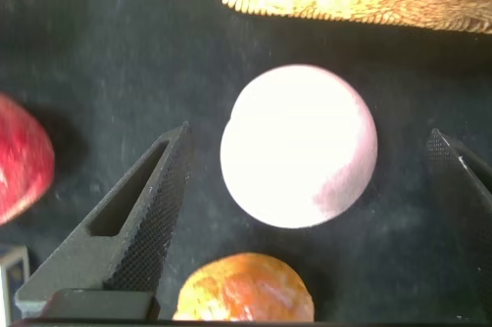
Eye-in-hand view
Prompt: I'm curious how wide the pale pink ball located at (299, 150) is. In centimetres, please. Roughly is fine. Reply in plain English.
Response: For the pale pink ball located at (299, 150), the width is 6 cm.

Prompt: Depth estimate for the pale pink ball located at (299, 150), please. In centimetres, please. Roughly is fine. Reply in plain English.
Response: Along the camera's viewing axis, the pale pink ball located at (299, 150) is 12 cm out.

